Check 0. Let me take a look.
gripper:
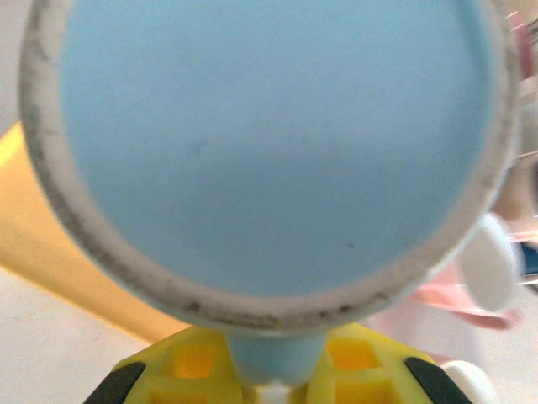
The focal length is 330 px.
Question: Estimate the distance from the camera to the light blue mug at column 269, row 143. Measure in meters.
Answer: approximately 0.048 meters

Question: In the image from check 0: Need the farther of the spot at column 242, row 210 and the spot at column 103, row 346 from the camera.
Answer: the spot at column 103, row 346

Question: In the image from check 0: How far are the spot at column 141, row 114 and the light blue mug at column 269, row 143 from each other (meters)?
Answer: approximately 0.019 meters

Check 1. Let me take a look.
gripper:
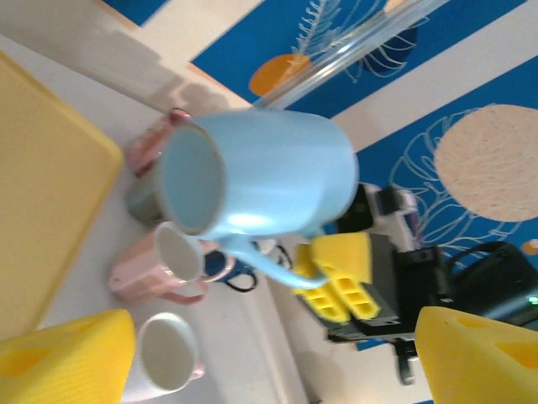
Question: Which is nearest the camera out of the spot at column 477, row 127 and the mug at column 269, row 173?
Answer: the mug at column 269, row 173

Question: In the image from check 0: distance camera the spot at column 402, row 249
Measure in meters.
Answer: approximately 0.047 meters

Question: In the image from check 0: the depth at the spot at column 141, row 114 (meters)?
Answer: approximately 0.048 meters

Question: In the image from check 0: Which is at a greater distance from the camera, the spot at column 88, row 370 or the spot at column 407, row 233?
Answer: the spot at column 88, row 370

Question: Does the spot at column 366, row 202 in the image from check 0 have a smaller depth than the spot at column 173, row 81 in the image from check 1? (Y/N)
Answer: Y

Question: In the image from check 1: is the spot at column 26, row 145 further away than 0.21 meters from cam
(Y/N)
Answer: Y

